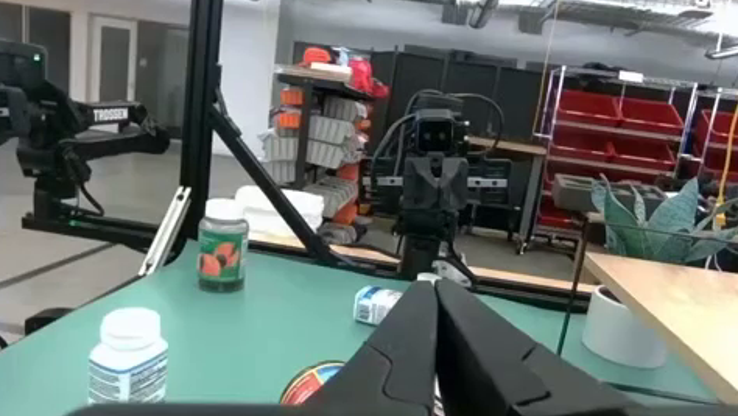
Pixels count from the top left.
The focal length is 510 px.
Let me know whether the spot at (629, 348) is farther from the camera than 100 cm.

no

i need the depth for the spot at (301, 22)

The camera is 503 cm from the spot at (301, 22).

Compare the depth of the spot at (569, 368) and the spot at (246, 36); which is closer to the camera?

The spot at (569, 368) is closer.

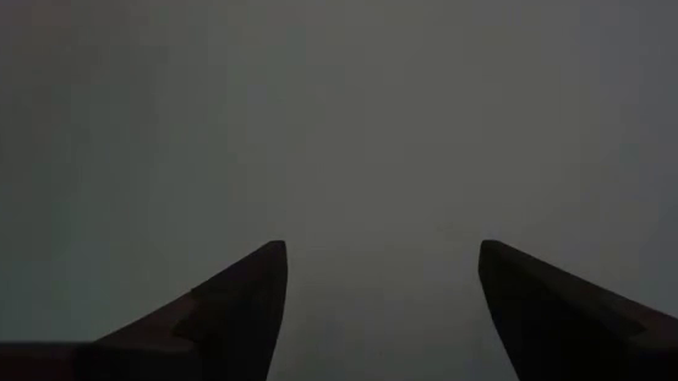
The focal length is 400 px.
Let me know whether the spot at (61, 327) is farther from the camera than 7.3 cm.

yes

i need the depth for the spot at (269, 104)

The camera is 18 cm from the spot at (269, 104).

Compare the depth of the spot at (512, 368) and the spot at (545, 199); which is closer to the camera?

The spot at (512, 368) is closer.

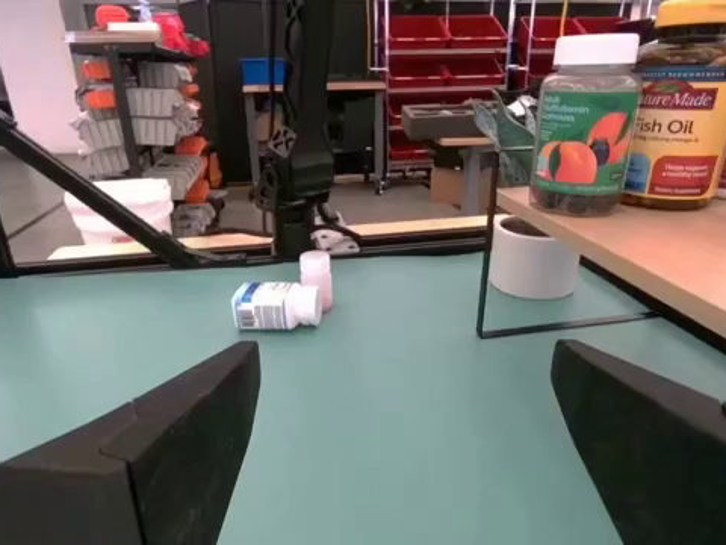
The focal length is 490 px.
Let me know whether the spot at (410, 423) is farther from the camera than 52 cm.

no

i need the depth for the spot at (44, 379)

The camera is 41 cm from the spot at (44, 379).

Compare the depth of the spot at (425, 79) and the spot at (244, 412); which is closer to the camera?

The spot at (244, 412) is closer.

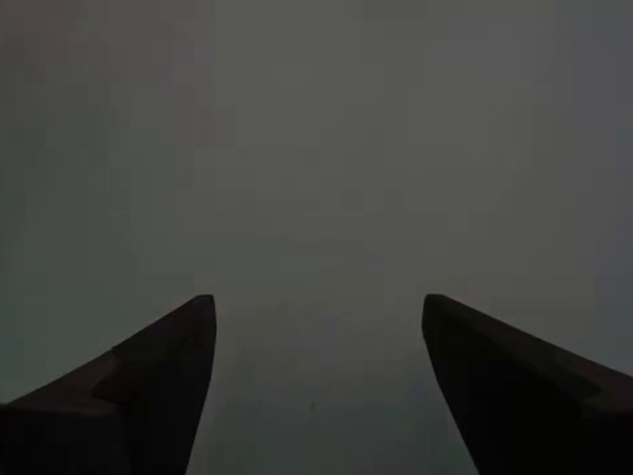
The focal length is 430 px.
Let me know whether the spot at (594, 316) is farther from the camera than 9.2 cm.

yes

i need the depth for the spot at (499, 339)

The camera is 8 cm from the spot at (499, 339).

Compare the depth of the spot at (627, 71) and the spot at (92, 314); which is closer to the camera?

The spot at (92, 314) is closer.

